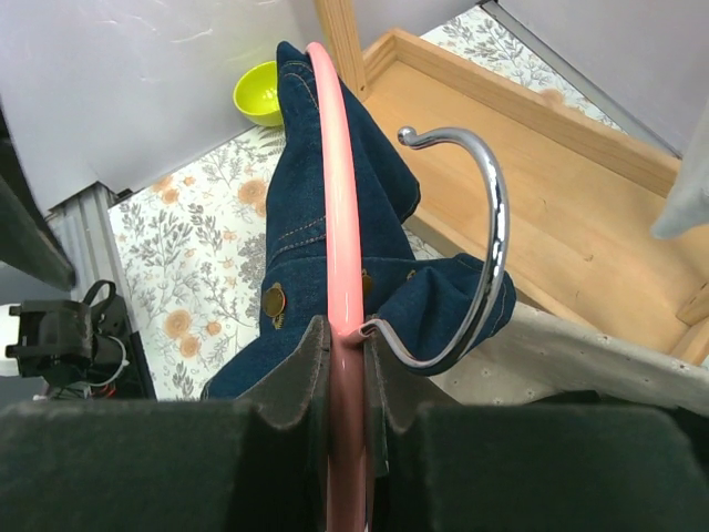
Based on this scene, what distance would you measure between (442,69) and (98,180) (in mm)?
585

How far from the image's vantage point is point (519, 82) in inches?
25.21

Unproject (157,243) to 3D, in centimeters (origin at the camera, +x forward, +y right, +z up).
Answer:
(65.7, -29.8, 4.2)

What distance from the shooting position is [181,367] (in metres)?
0.564

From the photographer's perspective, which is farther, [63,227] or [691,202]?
[63,227]

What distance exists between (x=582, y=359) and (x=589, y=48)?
0.494m

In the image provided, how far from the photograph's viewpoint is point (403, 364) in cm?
10.0

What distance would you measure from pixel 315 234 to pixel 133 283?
500mm

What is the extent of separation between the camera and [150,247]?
2.155ft

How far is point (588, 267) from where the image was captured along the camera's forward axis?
0.501 m

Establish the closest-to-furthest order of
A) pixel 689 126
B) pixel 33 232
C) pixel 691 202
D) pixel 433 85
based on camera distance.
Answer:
pixel 33 232
pixel 691 202
pixel 689 126
pixel 433 85

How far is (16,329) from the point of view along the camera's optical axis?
45.2cm

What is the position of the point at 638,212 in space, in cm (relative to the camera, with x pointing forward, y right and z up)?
(51.6, 34.0, 7.0)

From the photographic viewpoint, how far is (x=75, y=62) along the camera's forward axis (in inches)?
22.39

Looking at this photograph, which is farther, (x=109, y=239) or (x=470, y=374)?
(x=109, y=239)

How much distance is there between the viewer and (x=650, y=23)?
0.512m

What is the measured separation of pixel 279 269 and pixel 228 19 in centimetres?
53.0
